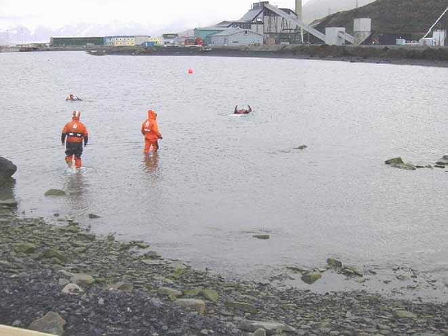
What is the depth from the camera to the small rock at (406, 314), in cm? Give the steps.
Edges: (393, 313), (416, 315)
Real size across the line of sight ≈ 34.5 cm
Apparent size = √((416 − 393)² + (315 − 313)²) = 23 px
Focal length ≈ 550 px
Distance = focal length × real size / apparent size = 550 × 34.5 / 23 = 825.0 cm
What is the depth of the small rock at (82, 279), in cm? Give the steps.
Edges: (70, 278), (95, 279)
Real size across the line of sight ≈ 39.3 cm
Apparent size = √((95 − 70)² + (279 − 278)²) = 25 px
Distance = focal length × real size / apparent size = 550 × 39.3 / 25 = 864.6 cm
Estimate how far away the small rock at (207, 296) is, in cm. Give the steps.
Edges: (198, 293), (219, 296)
Real size across the line of sight ≈ 32.6 cm
Apparent size = √((219 − 198)² + (296 − 293)²) = 21 px
Distance = focal length × real size / apparent size = 550 × 32.6 / 21 = 853.8 cm
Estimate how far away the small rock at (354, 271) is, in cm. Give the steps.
Edges: (343, 267), (363, 276)
Real size across the line of sight ≈ 40.9 cm
Apparent size = √((363 − 343)² + (276 − 267)²) = 22 px
Distance = focal length × real size / apparent size = 550 × 40.9 / 22 = 1022.5 cm
